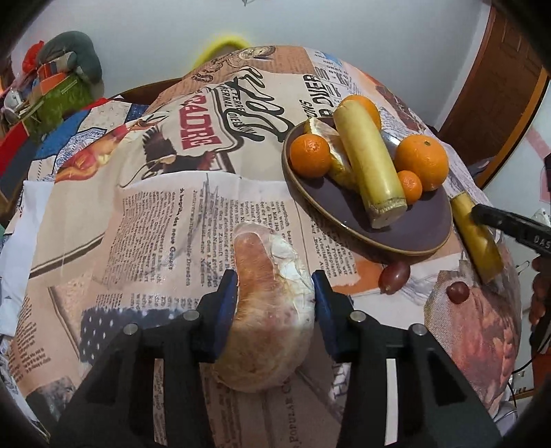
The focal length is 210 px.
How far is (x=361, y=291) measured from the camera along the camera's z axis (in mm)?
132

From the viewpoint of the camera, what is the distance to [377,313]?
0.121 m

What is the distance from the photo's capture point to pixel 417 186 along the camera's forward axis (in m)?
0.169

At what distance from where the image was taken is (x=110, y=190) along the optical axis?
0.526 ft

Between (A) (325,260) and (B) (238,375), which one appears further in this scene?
(A) (325,260)

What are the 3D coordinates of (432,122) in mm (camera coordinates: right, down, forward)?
(1695, -1084, 1658)

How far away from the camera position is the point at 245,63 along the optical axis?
1.198 ft

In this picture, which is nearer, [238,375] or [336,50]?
[238,375]

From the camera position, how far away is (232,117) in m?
0.245

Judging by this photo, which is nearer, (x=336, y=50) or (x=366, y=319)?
(x=366, y=319)

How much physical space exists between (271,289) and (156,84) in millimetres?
833

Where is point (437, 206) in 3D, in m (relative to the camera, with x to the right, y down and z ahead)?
(0.179, -0.018, 0.186)

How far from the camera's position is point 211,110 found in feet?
0.771

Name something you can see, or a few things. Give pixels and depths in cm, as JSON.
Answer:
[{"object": "purple plate", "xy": [406, 234], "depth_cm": 15.9}, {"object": "newspaper-print cloth", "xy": [155, 224], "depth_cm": 12.9}, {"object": "peeled pink-orange citrus segment", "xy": [269, 327], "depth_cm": 8.9}]

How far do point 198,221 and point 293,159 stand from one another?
0.280ft

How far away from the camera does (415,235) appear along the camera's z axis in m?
0.160

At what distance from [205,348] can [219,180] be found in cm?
12.5

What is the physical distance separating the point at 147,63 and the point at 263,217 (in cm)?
145.6
